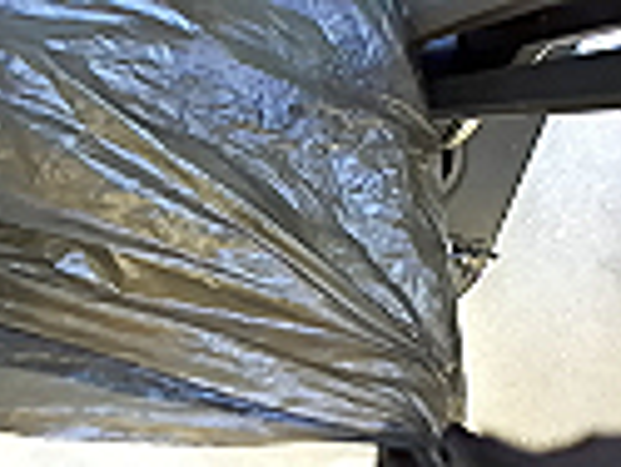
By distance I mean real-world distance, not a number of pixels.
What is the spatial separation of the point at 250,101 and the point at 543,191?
1037mm

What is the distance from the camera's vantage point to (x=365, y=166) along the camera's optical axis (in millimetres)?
148

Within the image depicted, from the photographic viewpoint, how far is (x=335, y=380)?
124 millimetres

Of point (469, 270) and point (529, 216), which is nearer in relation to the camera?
point (469, 270)

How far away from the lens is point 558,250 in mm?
1068

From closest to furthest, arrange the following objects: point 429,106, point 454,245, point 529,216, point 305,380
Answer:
point 305,380
point 429,106
point 454,245
point 529,216

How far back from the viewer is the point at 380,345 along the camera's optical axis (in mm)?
130

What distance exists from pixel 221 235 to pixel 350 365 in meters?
0.05

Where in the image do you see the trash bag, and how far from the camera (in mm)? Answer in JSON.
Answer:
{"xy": [206, 226], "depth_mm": 126}

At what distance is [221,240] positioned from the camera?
0.414 feet

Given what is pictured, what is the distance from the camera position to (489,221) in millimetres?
540

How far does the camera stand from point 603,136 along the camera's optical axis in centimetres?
103.4

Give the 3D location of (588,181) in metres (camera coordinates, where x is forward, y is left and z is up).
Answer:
(1.052, -0.674, 0.127)

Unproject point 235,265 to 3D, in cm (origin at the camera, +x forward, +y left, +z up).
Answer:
(12.6, 2.0, -0.9)

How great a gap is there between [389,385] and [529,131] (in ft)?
1.70

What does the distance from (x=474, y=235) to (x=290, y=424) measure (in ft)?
1.50

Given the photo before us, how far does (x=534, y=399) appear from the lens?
1157mm
